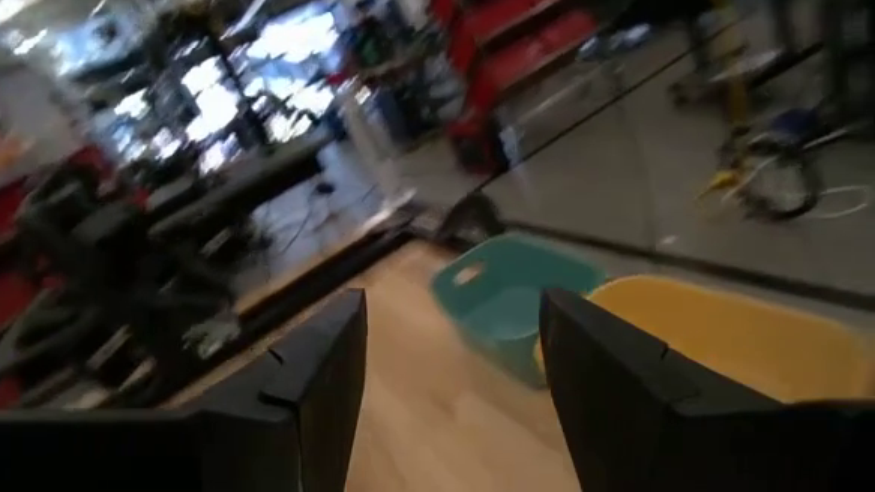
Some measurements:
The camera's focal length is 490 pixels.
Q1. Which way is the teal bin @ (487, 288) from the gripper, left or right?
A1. right

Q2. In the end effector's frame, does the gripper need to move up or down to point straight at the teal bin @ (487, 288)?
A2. down

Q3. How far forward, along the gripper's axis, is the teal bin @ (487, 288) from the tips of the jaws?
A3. about 0.340 m

